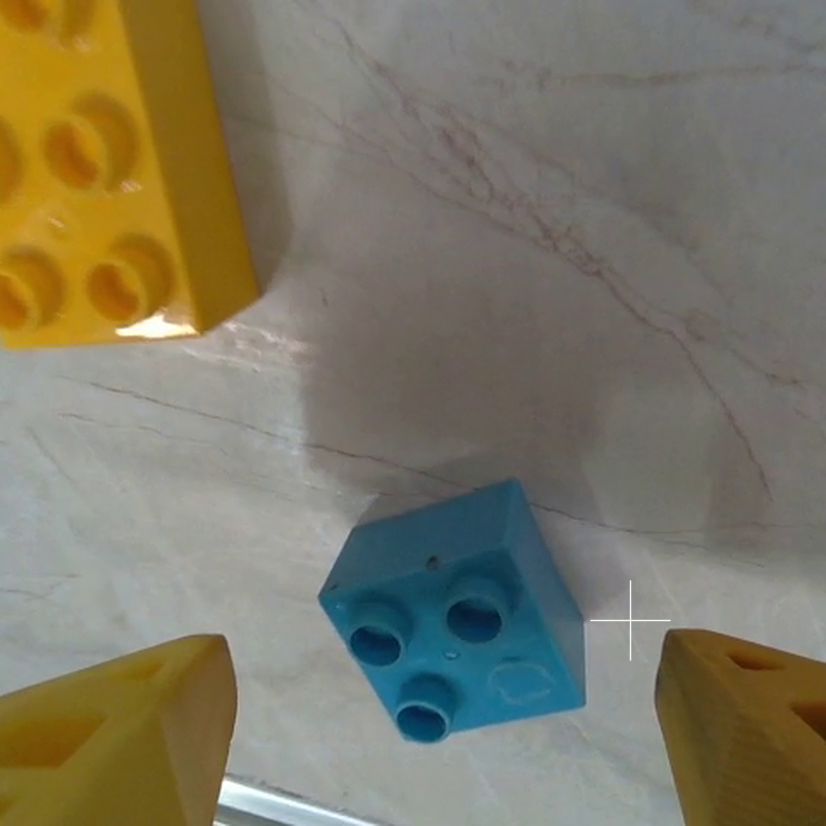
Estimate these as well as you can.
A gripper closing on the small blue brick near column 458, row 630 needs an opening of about 36mm.
